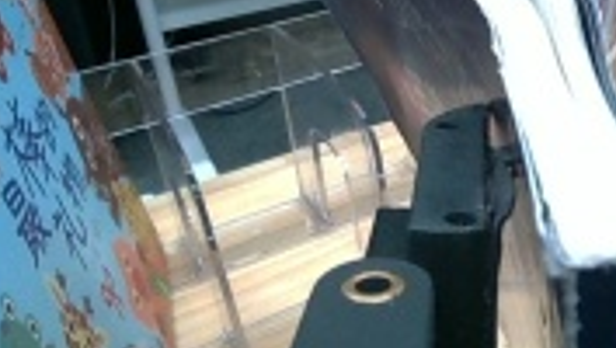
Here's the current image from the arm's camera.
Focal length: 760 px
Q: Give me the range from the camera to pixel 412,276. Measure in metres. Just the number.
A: 0.07
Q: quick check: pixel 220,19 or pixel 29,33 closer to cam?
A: pixel 29,33
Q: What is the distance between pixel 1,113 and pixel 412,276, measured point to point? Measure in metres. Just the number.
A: 0.24
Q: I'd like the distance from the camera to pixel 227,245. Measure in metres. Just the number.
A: 0.48
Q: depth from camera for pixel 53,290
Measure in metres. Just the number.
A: 0.27
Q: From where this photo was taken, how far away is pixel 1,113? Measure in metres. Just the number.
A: 0.28
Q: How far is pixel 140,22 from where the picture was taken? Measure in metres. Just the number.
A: 1.92
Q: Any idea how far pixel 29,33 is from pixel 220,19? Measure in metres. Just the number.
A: 1.73
